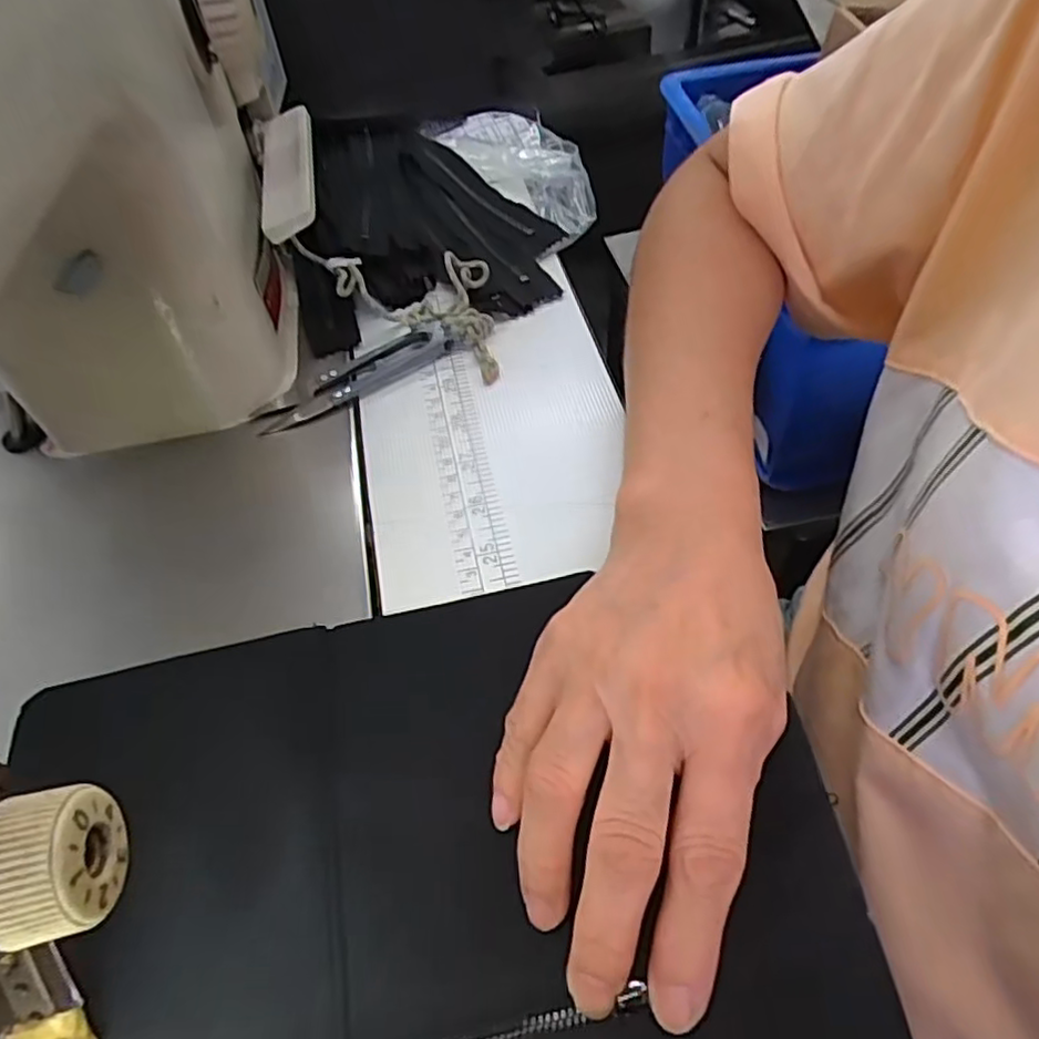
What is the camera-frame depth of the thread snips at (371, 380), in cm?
34.3
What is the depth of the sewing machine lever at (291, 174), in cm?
34.3
